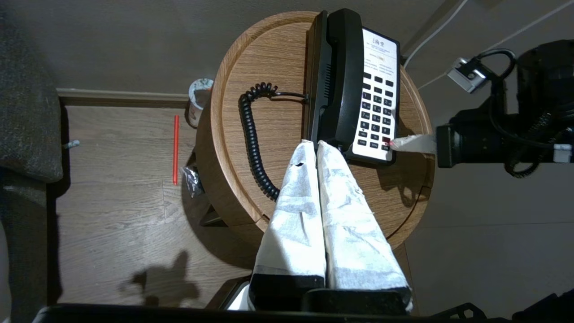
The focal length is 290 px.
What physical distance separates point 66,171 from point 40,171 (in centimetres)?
26.4

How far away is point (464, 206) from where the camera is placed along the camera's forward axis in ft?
3.130

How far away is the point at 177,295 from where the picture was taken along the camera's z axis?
0.836 meters

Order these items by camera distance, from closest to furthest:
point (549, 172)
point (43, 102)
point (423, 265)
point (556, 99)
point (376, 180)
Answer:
point (556, 99), point (376, 180), point (43, 102), point (549, 172), point (423, 265)

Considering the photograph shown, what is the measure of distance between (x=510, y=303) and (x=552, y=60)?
2.864 feet

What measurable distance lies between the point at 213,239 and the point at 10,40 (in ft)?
2.164

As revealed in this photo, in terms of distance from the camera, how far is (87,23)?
552 millimetres

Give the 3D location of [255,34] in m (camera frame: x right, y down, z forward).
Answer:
(-0.049, -0.199, 0.439)

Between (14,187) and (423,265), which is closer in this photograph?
(14,187)

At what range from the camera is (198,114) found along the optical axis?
86.7cm

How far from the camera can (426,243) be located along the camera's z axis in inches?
43.37

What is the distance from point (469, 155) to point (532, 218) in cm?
64.5

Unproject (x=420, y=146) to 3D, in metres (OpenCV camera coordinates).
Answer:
(0.174, -0.026, 0.382)

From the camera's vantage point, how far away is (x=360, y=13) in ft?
2.045

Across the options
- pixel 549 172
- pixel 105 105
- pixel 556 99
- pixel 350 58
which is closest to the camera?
pixel 556 99

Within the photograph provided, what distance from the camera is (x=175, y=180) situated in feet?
2.989

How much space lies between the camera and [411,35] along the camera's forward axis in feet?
2.407

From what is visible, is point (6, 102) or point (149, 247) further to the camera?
point (149, 247)

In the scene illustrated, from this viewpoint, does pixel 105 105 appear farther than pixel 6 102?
Yes

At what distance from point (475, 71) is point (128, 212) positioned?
0.880 metres

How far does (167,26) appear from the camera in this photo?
0.598m

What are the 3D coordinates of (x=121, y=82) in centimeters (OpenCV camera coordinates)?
(-45.6, -22.9, 78.9)

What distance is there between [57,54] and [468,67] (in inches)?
30.92
